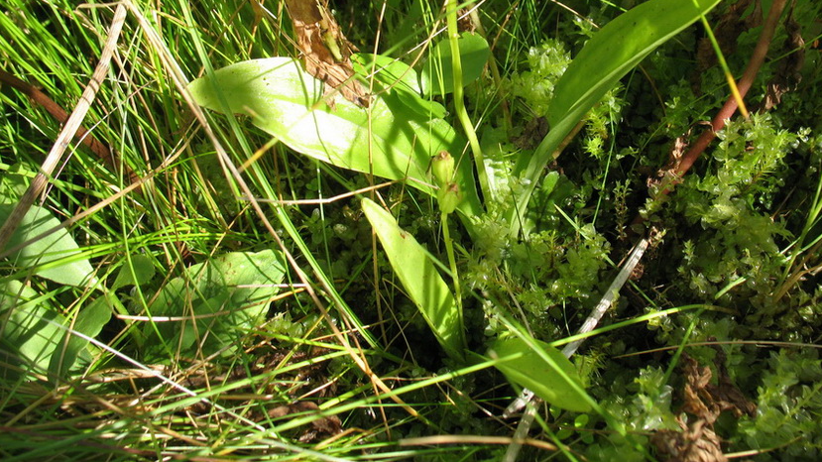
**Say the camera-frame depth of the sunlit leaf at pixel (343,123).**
The depth is 16.6cm.

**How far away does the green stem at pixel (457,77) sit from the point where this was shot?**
It's about 15.3cm away.

